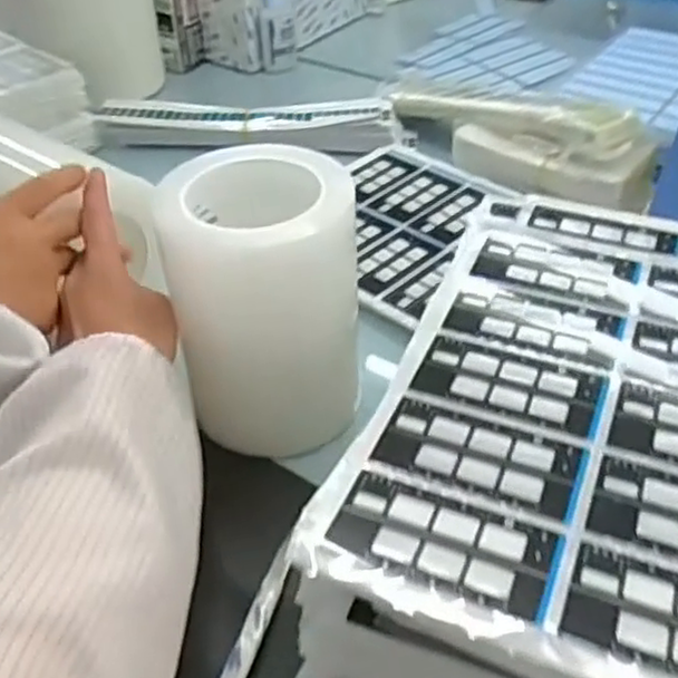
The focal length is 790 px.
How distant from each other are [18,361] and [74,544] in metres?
0.120

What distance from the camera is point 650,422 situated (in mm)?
370

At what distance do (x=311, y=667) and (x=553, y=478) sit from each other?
0.473 ft

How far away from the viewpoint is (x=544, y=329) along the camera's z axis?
42.2 cm

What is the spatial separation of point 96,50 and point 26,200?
43.2 cm

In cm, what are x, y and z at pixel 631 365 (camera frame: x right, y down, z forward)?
(14.6, 1.3, 40.0)

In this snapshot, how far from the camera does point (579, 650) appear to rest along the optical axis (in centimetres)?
28.8

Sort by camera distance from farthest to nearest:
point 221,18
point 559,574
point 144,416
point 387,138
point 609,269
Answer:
point 221,18, point 387,138, point 609,269, point 144,416, point 559,574

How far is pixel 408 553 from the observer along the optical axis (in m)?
0.317

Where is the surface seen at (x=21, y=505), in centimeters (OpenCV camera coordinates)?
(-13.5, 7.1, 33.8)

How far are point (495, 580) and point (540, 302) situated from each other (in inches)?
7.19

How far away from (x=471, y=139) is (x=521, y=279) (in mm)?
328

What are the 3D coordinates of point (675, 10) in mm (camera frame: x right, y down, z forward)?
(438, -428, 1037)

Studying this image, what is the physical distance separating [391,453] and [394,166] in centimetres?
46.1

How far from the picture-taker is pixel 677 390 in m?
0.385

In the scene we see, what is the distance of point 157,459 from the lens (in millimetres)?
388

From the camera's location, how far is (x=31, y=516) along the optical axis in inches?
13.16

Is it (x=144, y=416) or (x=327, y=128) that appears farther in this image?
(x=327, y=128)

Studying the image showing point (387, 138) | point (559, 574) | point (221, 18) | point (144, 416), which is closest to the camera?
point (559, 574)

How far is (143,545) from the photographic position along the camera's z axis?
13.88 inches

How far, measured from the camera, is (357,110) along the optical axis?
83.1cm

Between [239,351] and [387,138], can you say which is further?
[387,138]

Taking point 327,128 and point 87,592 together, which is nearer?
point 87,592
